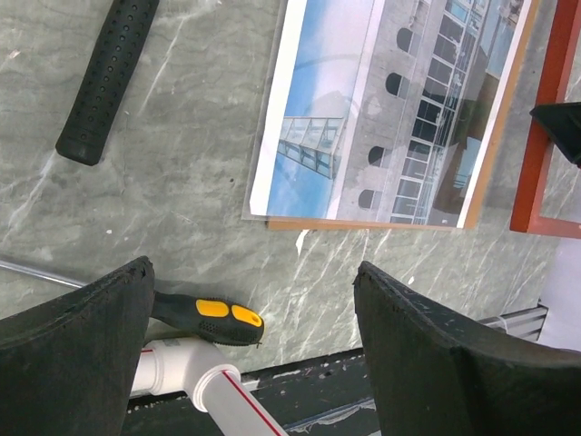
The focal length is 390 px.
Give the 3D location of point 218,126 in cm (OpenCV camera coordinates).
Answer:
(-4.6, -5.7, 24.5)

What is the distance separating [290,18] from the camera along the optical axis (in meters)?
0.255

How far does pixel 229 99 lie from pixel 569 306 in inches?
30.49

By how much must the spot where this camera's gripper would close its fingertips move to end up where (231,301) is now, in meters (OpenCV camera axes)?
(-0.031, 0.043, 0.141)

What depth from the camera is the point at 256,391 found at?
333 mm

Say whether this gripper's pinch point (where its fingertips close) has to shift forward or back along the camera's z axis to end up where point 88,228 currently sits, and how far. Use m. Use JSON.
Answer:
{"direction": "forward", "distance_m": 0.065}

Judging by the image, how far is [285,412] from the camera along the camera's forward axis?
36.5 cm

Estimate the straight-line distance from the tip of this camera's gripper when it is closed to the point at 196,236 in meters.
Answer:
0.120

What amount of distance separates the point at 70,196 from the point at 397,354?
0.184 meters

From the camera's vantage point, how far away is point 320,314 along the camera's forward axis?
0.357 meters

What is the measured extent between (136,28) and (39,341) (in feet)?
0.549

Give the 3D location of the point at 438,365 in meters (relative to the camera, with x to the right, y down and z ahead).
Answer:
(0.029, 0.029, 0.077)

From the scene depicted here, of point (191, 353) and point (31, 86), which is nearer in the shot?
point (31, 86)

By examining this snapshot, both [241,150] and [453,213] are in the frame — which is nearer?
[241,150]

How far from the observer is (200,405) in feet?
0.765

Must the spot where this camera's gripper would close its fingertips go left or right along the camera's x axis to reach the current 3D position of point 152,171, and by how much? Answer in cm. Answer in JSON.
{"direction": "left", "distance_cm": 6.8}

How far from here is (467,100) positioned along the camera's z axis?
0.398 metres

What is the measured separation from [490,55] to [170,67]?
0.335 m

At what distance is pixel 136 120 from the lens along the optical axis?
214 millimetres

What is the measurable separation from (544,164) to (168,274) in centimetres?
39.3

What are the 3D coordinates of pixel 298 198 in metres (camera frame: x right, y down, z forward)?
(0.005, -0.015, 0.296)

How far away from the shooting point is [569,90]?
549 millimetres

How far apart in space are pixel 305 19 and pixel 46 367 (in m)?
0.254

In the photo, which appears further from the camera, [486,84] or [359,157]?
[486,84]

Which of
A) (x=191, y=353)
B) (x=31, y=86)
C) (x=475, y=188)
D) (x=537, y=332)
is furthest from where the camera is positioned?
(x=537, y=332)

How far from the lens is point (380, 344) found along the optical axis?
0.377 ft

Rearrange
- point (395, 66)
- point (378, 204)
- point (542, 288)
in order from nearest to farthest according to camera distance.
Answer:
point (395, 66) < point (378, 204) < point (542, 288)
